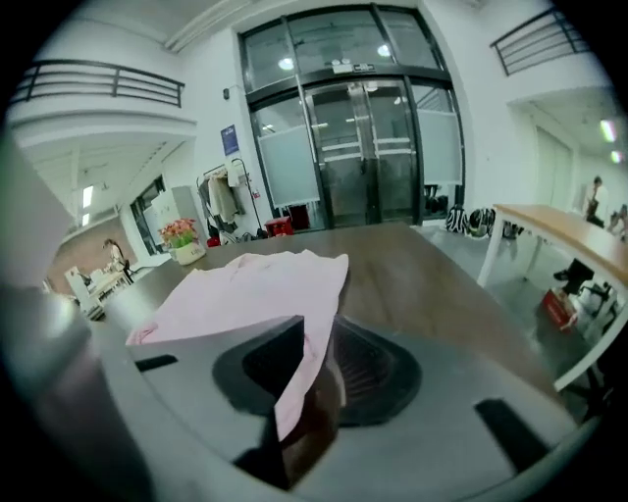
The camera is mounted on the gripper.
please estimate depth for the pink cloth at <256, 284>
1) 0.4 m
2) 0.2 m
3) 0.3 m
3) 0.3 m
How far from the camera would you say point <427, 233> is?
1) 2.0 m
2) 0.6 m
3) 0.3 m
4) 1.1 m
1) 2.0 m
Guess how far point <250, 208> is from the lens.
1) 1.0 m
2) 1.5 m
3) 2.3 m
3) 2.3 m
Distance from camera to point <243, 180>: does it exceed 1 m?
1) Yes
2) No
1) Yes
